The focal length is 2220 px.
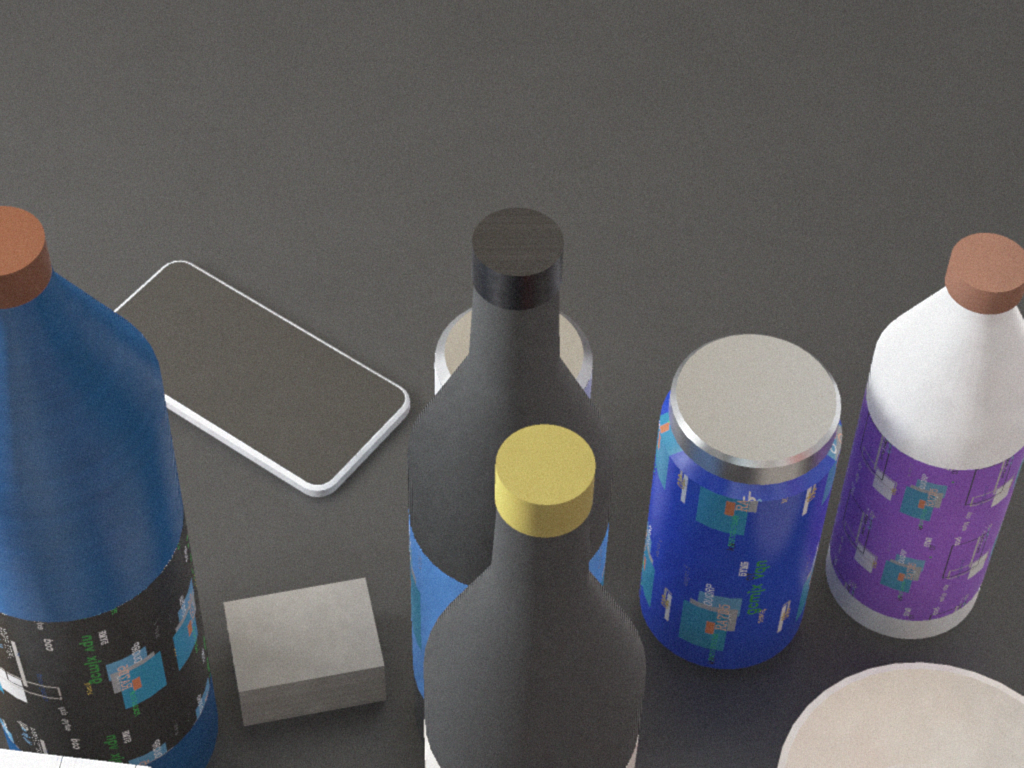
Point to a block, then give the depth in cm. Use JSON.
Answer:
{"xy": [305, 651], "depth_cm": 94.1}

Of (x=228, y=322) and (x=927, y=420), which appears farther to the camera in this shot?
(x=228, y=322)

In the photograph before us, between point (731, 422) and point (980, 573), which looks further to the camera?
point (980, 573)

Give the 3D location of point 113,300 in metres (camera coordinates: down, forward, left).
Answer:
(-0.041, 1.097, 0.197)

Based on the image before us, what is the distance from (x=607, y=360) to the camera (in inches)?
42.52

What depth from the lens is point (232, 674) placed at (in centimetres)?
96.6

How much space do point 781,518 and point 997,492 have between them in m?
0.10

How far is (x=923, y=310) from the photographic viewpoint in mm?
871

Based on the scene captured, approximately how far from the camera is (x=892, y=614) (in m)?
0.97

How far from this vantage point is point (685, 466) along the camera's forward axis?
0.88m

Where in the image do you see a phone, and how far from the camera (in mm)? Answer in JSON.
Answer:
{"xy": [262, 380], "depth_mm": 1057}

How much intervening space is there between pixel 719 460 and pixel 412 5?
46.7cm

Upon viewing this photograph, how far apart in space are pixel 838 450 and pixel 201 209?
0.40 meters

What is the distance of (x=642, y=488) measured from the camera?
1033 millimetres

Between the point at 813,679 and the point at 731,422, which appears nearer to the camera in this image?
the point at 731,422

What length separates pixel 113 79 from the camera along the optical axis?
1194 millimetres

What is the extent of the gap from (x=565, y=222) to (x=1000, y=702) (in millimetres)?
348

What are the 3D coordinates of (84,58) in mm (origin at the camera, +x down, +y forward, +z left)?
(-177, 1204, 232)

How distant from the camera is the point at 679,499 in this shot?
89.0 centimetres
